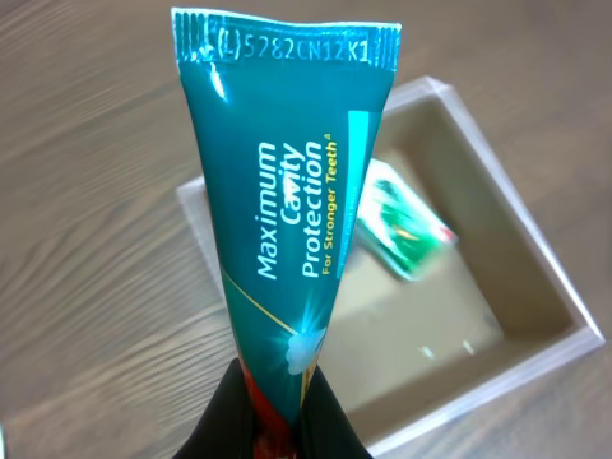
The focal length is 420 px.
1. What's the camera depth reading for point (476, 284), in centimetres? Leave out the unit.
35.5
2. Determine whether point (298, 171) or point (65, 26) is closer to the camera.
point (298, 171)
3. Please give distance of point (304, 157) from point (476, 284). Answer in centimetres. Leave out the unit.
33.0
4. What's the z-distance of point (304, 157) from the camera, in centimetres? Leave out the unit.
6.3
5. If I drew a straight line from point (298, 171) to point (89, 69), how long would it be, in centimetres? Leave out the unit.
41.8
